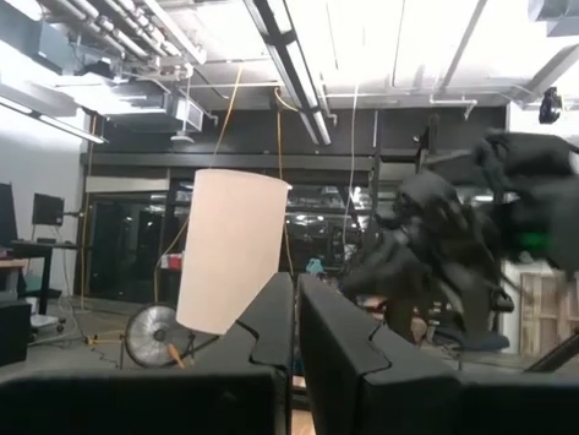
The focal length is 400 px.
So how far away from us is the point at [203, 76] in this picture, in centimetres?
~427.8 cm.
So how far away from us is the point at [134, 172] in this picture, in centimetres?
~493.5 cm.
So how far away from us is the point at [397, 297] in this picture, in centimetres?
~39.0 cm.
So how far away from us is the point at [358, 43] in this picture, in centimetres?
~348.5 cm.
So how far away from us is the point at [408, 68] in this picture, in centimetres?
~381.3 cm.
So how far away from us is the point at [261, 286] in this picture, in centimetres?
~61.2 cm.
